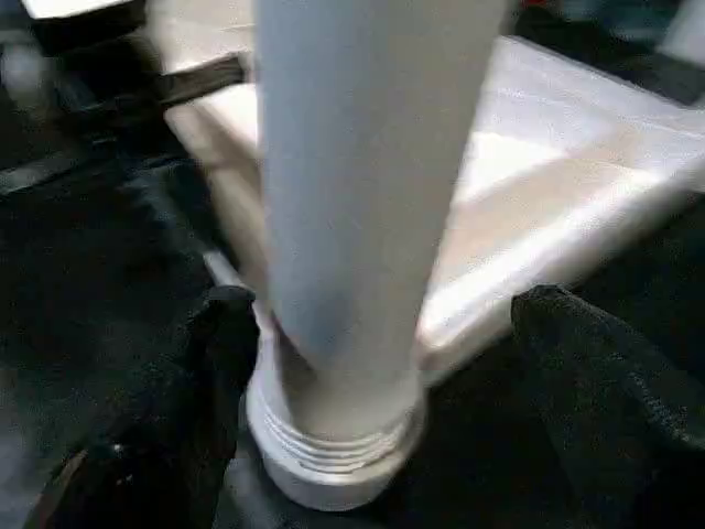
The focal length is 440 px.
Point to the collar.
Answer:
[336,463]

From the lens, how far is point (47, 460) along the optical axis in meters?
0.150
